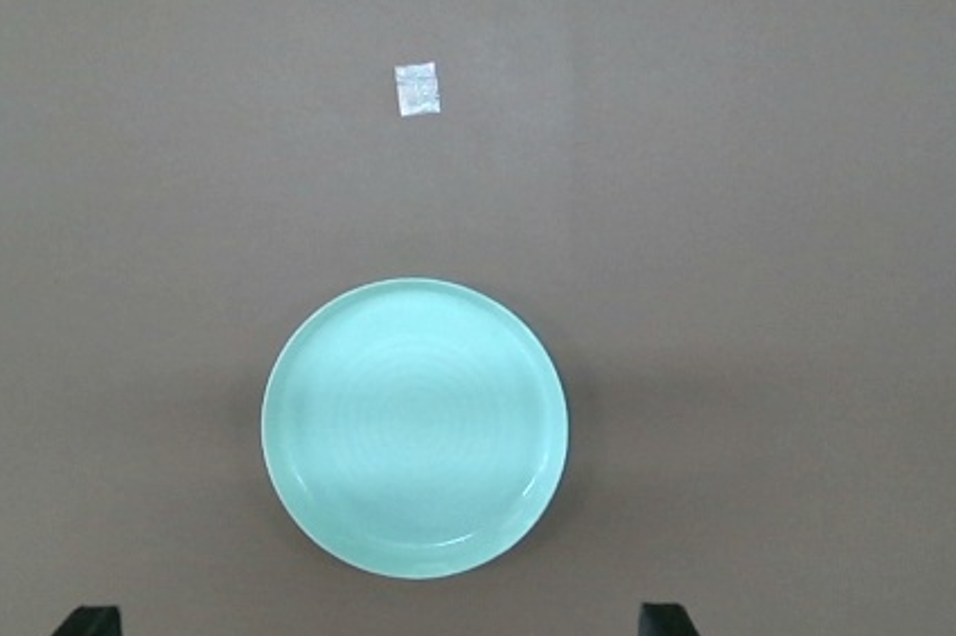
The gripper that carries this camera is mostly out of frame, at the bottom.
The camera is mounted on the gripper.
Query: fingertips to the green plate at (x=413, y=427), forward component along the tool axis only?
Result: 0.371 metres
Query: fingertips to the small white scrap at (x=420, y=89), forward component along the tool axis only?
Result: 0.369 metres
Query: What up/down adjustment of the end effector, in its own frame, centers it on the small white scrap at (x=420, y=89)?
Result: up: 0.152 metres
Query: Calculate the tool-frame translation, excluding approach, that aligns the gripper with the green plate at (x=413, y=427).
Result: left: 0.005 metres and down: 0.052 metres
